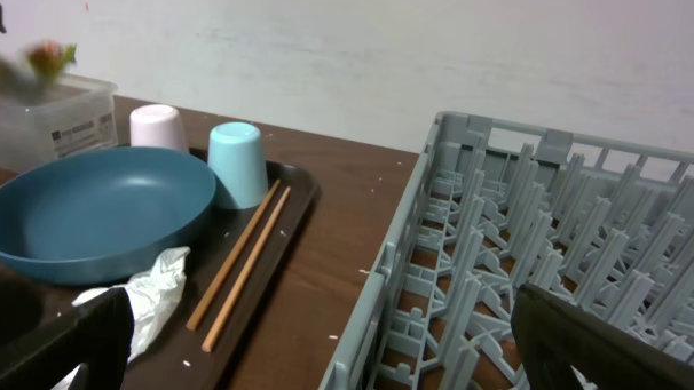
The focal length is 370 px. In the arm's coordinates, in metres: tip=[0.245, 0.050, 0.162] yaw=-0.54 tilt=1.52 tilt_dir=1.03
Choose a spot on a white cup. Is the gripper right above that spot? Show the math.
White cup: at (156, 121)
Going straight down, the gripper lands: below the picture
Offset right in the picture ~ -0.201 m
Offset up in the picture ~ 0.352 m
Picture right, in the arm's axes = (cos(yaw), sin(yaw)) = (cos(-0.54), sin(-0.54)) = (0.858, -0.514)
Picture up, in the arm's axes = (-sin(yaw), cos(yaw)) = (0.514, 0.858)
Move = offset right * picture right + offset up * picture up = -0.201 * (0.858, -0.514) + 0.352 * (0.514, 0.858) = (0.008, 0.405) m
Goal = tip + move = (0.245, 0.050) + (0.008, 0.405) = (0.253, 0.455) m
Length of the move = sqrt(0.008**2 + 0.405**2) = 0.405 m
Lined up (within 0.02 m)? 0.405 >= 0.02, so no
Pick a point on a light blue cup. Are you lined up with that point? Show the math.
Light blue cup: at (237, 162)
Going straight down, the gripper lands: below the picture
Offset right in the picture ~ -0.095 m
Offset up in the picture ~ 0.302 m
Picture right, in the arm's axes = (cos(yaw), sin(yaw)) = (cos(-0.54), sin(-0.54)) = (0.858, -0.514)
Picture up, in the arm's axes = (-sin(yaw), cos(yaw)) = (0.514, 0.858)
Move = offset right * picture right + offset up * picture up = -0.095 * (0.858, -0.514) + 0.302 * (0.514, 0.858) = (0.074, 0.308) m
Goal = tip + move = (0.245, 0.050) + (0.074, 0.308) = (0.319, 0.358) m
Length of the move = sqrt(0.074**2 + 0.308**2) = 0.317 m
Lined up (within 0.02 m)? 0.317 >= 0.02, so no
